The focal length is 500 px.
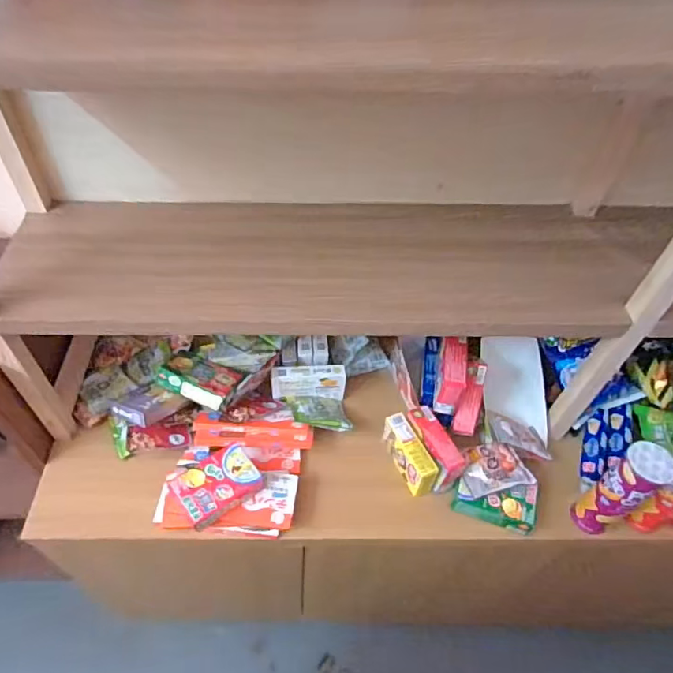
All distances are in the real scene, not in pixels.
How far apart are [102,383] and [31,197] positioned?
1.197 feet

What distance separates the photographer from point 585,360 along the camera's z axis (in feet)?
3.06

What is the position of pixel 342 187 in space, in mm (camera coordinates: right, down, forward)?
(8, -276, 981)

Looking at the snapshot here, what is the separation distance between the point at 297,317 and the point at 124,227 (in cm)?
37.2

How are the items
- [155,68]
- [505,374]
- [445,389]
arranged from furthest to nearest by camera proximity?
[505,374], [445,389], [155,68]

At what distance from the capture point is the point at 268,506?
845mm

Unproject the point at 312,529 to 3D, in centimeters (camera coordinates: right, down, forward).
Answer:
(-6.1, 47.9, 119.5)

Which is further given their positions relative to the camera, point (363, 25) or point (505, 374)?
point (505, 374)

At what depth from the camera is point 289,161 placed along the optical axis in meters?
0.95

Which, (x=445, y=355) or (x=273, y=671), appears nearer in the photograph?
(x=445, y=355)

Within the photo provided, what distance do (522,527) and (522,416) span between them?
279 mm

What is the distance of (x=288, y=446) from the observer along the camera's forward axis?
0.95 meters

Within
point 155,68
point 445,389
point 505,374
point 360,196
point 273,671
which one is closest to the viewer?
point 155,68

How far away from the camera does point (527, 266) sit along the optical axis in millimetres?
1087

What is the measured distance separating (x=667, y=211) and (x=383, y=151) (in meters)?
0.46

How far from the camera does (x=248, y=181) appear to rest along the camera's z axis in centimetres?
95.2

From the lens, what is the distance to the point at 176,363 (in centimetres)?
94.4

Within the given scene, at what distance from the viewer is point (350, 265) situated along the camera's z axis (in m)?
1.04

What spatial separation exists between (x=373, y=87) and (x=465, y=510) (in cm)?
73.2

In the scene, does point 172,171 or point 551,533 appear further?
point 551,533

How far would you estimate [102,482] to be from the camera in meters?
0.92

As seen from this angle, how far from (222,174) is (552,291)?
0.69 meters

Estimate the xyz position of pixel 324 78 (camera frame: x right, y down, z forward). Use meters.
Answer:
(-0.022, -0.402, 0.834)
